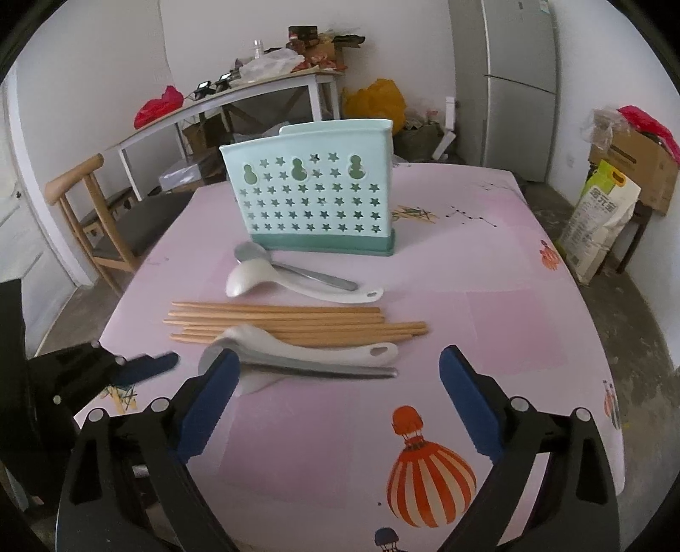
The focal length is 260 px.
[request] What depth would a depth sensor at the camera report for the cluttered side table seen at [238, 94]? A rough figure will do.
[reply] about 76 centimetres
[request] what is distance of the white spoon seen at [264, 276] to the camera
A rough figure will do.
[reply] about 26 centimetres
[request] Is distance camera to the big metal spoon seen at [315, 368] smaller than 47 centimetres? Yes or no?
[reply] yes
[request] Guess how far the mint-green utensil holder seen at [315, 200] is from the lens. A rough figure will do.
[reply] about 27 centimetres
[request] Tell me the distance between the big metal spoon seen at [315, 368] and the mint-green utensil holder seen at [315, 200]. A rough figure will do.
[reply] about 17 centimetres
